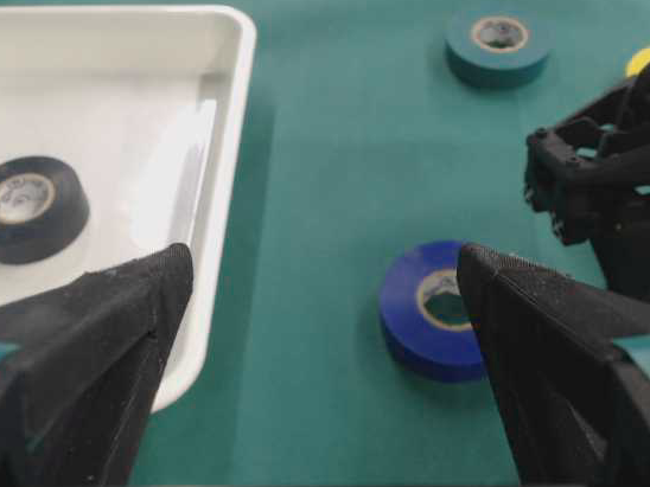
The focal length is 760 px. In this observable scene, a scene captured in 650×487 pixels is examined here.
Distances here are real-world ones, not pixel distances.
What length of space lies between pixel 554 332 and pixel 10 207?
1.271 ft

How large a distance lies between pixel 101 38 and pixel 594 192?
0.355m

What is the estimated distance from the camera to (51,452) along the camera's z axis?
127 mm

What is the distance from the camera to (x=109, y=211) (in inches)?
17.79

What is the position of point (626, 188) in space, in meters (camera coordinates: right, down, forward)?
(0.125, -0.023, 0.312)

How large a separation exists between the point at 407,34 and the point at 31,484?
49.6 cm

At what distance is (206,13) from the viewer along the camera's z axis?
1.650 ft

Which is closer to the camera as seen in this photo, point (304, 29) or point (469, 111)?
point (469, 111)

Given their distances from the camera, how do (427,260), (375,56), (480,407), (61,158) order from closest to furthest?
1. (480,407)
2. (427,260)
3. (61,158)
4. (375,56)

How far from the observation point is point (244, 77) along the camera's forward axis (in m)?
0.462

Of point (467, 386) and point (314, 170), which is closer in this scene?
point (467, 386)

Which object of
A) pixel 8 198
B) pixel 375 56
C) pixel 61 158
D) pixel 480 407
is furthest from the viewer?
pixel 375 56

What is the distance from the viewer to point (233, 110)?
443 mm

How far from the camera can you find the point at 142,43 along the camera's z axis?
51.6 centimetres

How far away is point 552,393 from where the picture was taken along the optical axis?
13.4cm

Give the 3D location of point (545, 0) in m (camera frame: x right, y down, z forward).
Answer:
(0.165, -0.183, 0.564)

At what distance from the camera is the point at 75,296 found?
0.398ft

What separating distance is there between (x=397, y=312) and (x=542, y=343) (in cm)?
26.6

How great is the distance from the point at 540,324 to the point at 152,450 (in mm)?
284

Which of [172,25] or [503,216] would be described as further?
[172,25]

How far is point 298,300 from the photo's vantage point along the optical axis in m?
0.412

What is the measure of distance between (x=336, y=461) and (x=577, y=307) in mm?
261

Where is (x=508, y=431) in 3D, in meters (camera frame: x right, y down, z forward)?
(0.033, 0.034, 0.138)
